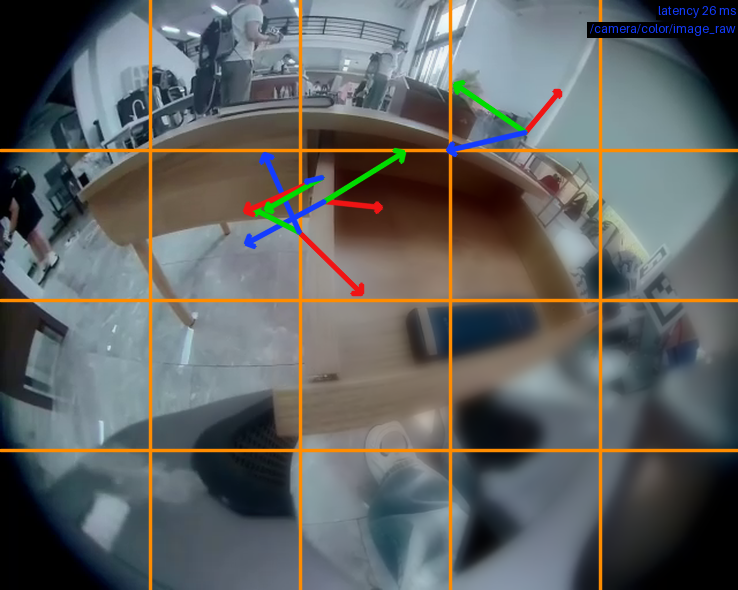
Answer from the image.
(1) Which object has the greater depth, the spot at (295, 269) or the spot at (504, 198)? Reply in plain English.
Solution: Out of the spot at (295, 269) and the spot at (504, 198), the one further from the camera is the spot at (295, 269).
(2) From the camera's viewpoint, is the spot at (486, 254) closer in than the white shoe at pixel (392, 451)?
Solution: Yes
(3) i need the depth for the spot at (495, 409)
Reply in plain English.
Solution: From the viewpoint of this photo, the spot at (495, 409) is 0.050 m away.
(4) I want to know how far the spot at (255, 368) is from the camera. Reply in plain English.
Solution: Along the camera's viewing axis, the spot at (255, 368) is 0.364 m out.
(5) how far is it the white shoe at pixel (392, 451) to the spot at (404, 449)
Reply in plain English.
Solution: Measured point to point, the white shoe at pixel (392, 451) and the spot at (404, 449) are 0.024 m apart.
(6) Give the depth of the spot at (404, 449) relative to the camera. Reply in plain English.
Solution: Along the camera's viewing axis, the spot at (404, 449) is 0.283 m out.
